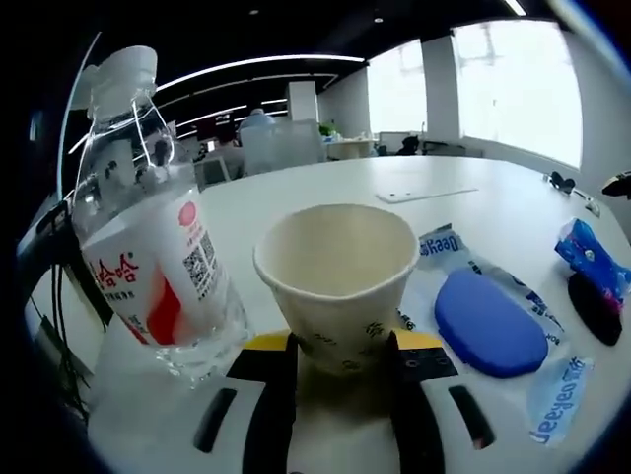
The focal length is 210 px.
1. how far is the desk at [324, 183] from the paper cup at [338, 277] in real life
About 427 millimeters.
2. Work out how much farther the spot at pixel [471, 194] lies from the camera than the paper cup at [338, 277] does.
About 270 millimeters.
3. Work out how far the desk at [324, 183] is from the camera's viewpoint.
About 510 millimeters.
4. How far off is the spot at pixel [475, 295] from the spot at pixel [246, 156]?
About 1094 millimeters.
5. Assess if the spot at pixel [309, 370] is at a larger distance from the camera than the spot at pixel [475, 295].
No.
6. How far is the spot at pixel [345, 285] from me, looking through this camera?
About 121 millimeters.
7. From the camera's point of view, which is nearer: the spot at pixel [392, 73] or the spot at pixel [246, 156]?
The spot at pixel [246, 156].
